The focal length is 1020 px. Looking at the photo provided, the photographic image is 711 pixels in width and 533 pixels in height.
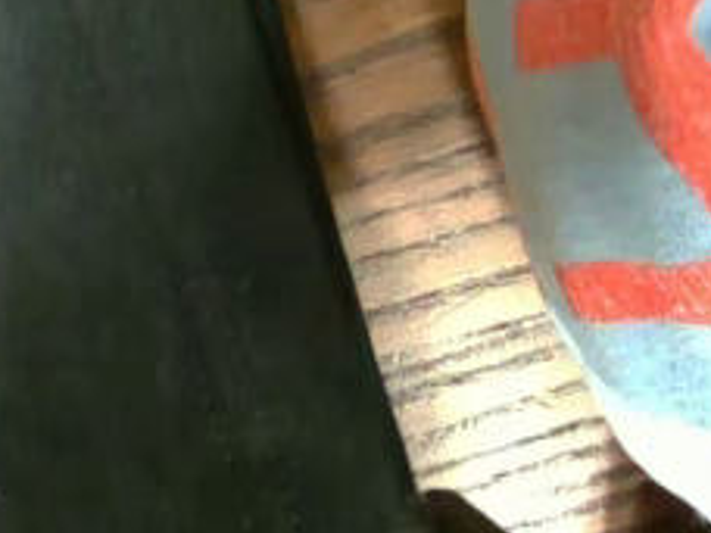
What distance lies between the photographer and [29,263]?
4.98 inches

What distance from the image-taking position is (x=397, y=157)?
125mm

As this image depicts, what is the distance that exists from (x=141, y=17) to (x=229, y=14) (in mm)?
10

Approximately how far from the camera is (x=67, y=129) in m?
0.120

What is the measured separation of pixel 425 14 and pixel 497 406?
5.3 cm

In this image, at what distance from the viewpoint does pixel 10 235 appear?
125mm

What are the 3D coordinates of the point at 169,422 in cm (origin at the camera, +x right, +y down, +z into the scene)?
(-2.6, 2.1, 13.8)

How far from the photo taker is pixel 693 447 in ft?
0.348

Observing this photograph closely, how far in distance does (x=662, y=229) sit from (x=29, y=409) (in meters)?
0.088

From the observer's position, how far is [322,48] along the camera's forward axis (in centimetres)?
11.9

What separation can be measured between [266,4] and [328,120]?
0.016 metres

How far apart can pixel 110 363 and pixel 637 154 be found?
0.256 ft

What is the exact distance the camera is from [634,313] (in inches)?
3.77

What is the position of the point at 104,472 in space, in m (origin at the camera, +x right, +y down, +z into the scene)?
(-0.035, 0.029, 0.141)

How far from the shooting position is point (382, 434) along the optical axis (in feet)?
0.465

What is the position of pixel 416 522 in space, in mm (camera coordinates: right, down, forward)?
(5, 23, 96)

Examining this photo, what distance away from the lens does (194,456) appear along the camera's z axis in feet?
0.462

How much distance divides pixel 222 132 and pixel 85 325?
1.27 inches
